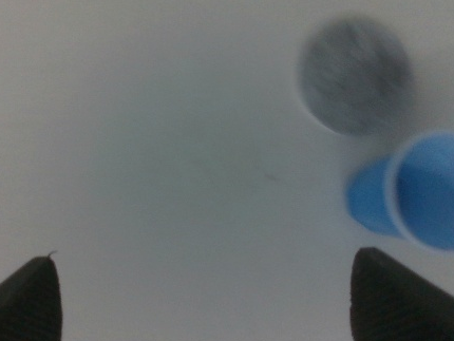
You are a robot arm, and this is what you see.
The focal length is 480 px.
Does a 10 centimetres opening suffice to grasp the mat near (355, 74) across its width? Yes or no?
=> Yes
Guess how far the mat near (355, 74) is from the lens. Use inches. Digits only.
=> 13.2
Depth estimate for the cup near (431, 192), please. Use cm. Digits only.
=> 30.2
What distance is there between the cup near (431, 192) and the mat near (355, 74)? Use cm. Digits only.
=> 9.5
